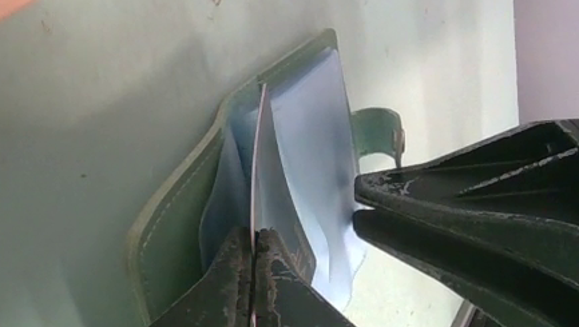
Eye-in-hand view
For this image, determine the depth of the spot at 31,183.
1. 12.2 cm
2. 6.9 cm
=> 1
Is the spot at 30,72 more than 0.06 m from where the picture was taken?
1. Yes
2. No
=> 1
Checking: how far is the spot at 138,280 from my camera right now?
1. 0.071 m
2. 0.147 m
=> 2
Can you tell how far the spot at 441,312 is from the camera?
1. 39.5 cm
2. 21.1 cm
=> 1
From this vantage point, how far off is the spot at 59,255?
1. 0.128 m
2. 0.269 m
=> 1
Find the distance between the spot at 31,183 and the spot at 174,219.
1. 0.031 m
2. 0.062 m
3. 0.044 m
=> 3
